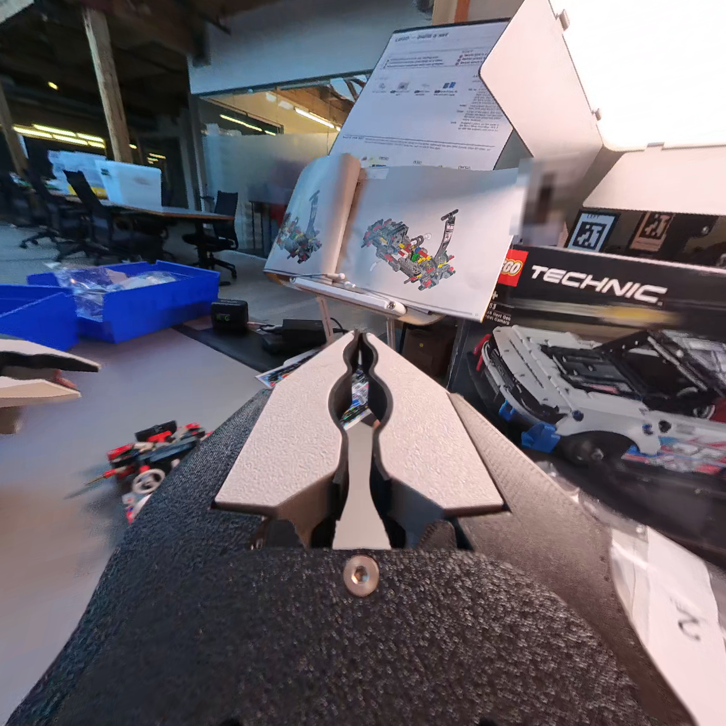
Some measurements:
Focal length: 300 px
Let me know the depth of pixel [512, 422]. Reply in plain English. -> Its depth is about 407 mm.
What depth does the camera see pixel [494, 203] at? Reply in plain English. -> It's 380 mm away.
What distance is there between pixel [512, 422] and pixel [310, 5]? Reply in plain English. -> About 5248 mm apart.
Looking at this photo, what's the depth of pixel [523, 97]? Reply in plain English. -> Somewhere near 284 mm.
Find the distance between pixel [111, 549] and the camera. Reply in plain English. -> Close to 259 mm.
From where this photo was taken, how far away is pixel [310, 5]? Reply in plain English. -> Its depth is about 3489 mm.
